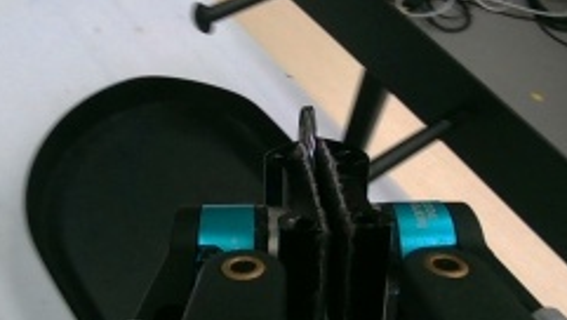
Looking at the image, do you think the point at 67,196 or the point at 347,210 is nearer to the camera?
the point at 347,210

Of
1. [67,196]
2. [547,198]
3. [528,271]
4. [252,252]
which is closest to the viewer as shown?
[252,252]

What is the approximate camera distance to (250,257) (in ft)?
0.24

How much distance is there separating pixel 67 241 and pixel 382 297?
10.10 inches

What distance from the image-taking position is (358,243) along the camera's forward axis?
8.0cm

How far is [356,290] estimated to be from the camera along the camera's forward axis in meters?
0.08

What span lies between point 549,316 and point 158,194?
0.898 ft

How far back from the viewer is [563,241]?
13.3 cm

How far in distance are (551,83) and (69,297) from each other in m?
1.42

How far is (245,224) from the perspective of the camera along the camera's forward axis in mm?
90

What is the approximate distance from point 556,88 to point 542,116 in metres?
0.11

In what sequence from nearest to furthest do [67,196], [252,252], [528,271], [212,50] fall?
1. [252,252]
2. [67,196]
3. [528,271]
4. [212,50]

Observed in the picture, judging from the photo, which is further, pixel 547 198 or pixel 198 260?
pixel 547 198

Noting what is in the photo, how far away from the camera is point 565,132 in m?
1.32

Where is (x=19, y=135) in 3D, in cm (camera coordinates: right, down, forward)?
(-17.5, -1.6, 32.9)

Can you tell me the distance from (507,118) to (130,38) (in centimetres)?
31.2

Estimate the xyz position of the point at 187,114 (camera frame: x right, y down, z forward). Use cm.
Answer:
(-6.7, -3.1, 34.8)

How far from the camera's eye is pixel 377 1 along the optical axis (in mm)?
149

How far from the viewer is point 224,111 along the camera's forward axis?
0.34 meters

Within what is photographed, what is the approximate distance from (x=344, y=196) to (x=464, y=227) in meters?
0.02

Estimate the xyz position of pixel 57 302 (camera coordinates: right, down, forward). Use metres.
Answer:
(-0.127, 0.080, 0.279)

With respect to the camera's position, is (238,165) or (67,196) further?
(238,165)

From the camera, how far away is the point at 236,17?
1.364 ft
